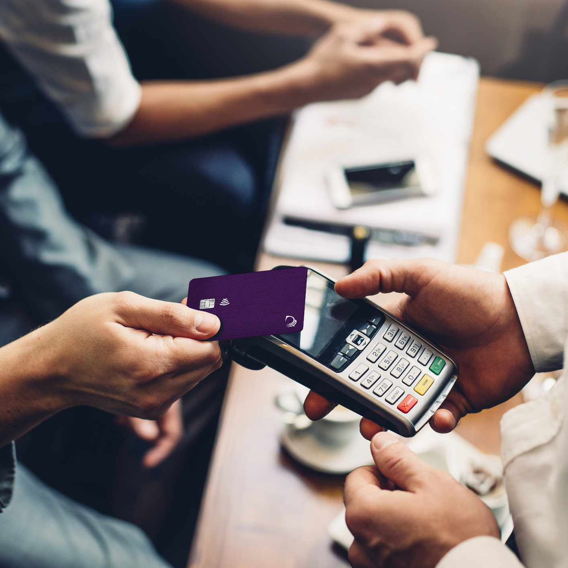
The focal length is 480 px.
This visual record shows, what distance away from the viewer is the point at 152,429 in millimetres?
913

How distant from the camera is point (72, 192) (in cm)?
106

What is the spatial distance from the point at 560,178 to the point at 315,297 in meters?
0.50

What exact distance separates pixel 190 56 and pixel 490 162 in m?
0.88

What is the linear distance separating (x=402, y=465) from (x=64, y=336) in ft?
1.19

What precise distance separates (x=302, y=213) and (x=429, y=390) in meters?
0.38

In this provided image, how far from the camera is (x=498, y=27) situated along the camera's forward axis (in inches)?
57.1

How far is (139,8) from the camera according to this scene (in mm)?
1028

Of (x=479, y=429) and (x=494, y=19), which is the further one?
(x=494, y=19)

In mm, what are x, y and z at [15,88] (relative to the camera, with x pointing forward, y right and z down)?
(930, -521, -378)

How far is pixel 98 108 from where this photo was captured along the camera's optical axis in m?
0.84

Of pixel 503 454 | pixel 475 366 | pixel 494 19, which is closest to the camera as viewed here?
pixel 503 454

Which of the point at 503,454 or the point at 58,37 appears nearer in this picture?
the point at 503,454

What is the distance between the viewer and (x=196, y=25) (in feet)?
4.16

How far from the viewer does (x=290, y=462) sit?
0.60 meters

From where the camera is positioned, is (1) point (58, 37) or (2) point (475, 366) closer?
(2) point (475, 366)

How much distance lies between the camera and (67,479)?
3.07ft

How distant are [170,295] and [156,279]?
4cm

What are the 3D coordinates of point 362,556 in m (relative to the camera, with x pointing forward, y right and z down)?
(0.45, 0.07, 0.25)

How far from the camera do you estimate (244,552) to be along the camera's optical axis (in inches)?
21.1

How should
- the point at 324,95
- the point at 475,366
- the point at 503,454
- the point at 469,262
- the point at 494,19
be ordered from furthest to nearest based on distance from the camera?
1. the point at 494,19
2. the point at 324,95
3. the point at 469,262
4. the point at 475,366
5. the point at 503,454

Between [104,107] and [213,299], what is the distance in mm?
544

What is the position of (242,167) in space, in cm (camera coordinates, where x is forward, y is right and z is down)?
(111, -10, -27)
